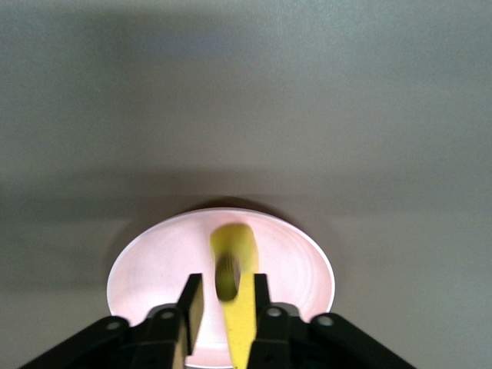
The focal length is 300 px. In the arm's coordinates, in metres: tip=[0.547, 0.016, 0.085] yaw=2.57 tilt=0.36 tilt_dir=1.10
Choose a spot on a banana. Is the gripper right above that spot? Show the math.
Banana: at (235, 260)
Going straight down, the gripper lands at: (228, 282)
Gap right in the picture ≈ 0.005 m
Gap up in the picture ≈ 0.000 m
Picture right, in the arm's axes = (cos(yaw), sin(yaw)) = (cos(2.57), sin(2.57)) = (-0.841, 0.541)
Picture up, in the arm's axes = (-sin(yaw), cos(yaw)) = (-0.541, -0.841)
Move = gap right × picture right + gap up × picture up = 0.005 × (-0.841, 0.541) + 0.000 × (-0.541, -0.841) = (-0.004, 0.003) m
Target = tip + move = (0.547, 0.016) + (-0.004, 0.003) = (0.543, 0.019) m
Distance to move = √((-0.004)² + 0.003²) = 0.005 m
Lined up (within 0.02 m)? 0.005 < 0.02, so yes
